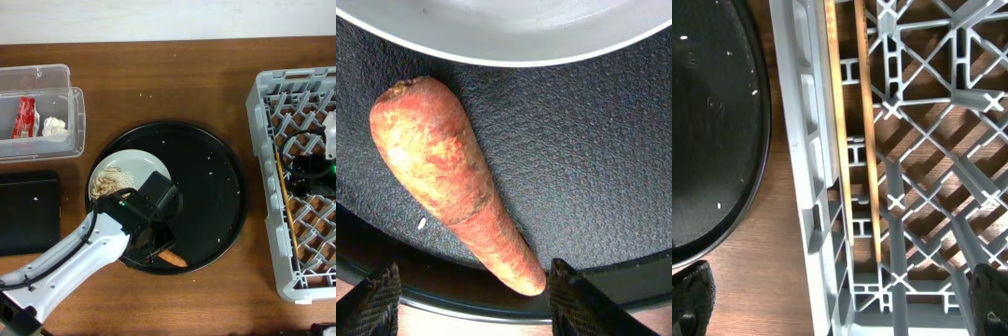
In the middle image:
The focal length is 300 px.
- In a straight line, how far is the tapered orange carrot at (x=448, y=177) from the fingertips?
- Roughly 3.2 cm.
